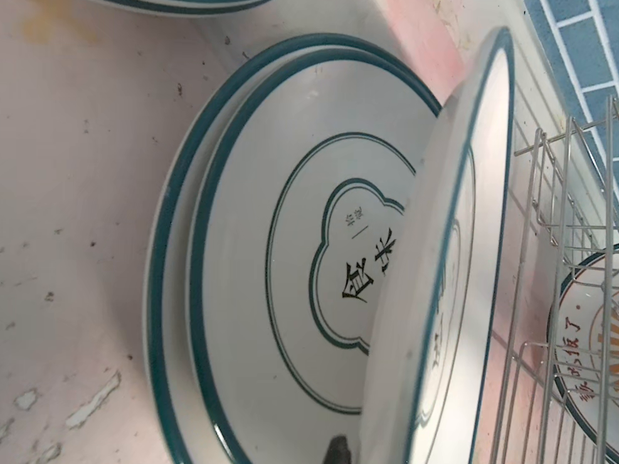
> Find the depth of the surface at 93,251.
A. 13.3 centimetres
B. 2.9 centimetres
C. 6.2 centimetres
A
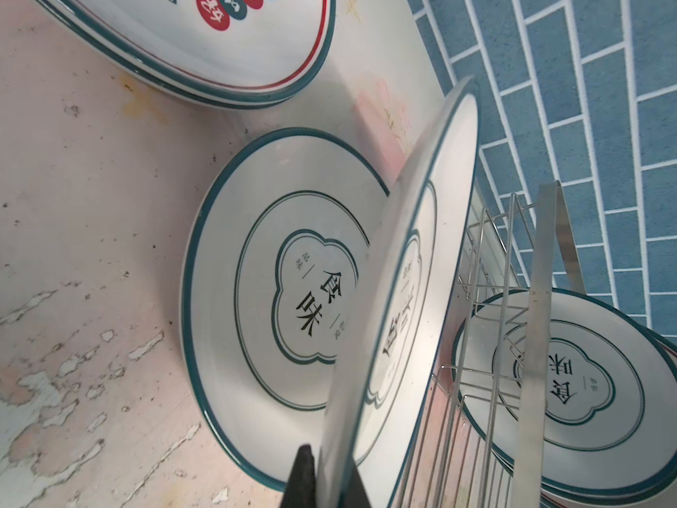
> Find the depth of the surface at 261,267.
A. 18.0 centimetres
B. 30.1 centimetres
A
